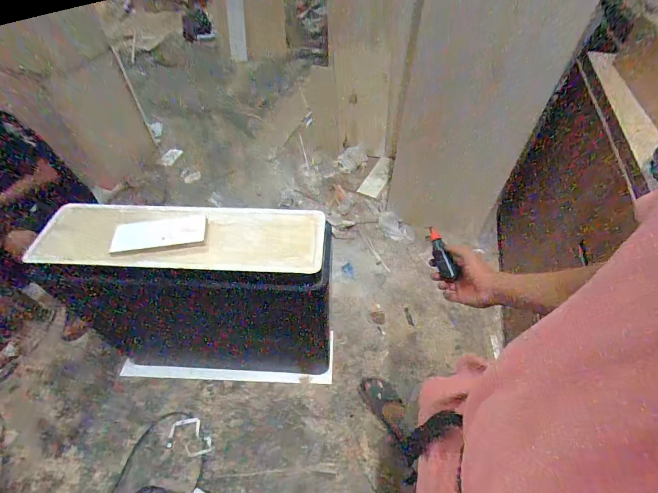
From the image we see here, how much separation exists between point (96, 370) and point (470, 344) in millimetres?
1510

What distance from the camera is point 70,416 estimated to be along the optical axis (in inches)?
49.59

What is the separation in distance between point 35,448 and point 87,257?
34.34 inches

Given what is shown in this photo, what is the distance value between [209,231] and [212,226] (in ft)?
0.058

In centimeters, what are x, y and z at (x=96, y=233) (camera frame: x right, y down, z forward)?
(-62.5, -3.4, 92.4)

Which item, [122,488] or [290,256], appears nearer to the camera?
[290,256]

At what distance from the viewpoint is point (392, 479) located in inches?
44.44

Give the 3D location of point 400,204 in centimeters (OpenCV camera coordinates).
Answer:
(37.7, -22.0, 178.5)

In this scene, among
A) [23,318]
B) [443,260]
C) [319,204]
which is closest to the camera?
[443,260]

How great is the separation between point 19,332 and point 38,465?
20.20 inches

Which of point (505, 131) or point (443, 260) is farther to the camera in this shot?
point (505, 131)

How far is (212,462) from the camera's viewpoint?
1165mm

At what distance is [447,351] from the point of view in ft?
4.663

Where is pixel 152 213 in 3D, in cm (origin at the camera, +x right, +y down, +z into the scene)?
(-48.8, -9.2, 95.2)

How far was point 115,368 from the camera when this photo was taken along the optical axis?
135.4 cm

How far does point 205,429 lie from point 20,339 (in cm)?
84.9

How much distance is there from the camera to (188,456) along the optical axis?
1168 mm

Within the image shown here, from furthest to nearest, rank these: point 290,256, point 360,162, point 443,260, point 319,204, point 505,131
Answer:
point 360,162
point 319,204
point 505,131
point 290,256
point 443,260

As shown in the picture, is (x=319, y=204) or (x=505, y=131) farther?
(x=319, y=204)

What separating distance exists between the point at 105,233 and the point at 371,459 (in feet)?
3.578

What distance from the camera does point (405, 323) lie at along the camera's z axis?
150.5cm

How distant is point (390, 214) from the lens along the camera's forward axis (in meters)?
1.808

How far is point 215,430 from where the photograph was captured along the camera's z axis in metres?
1.236
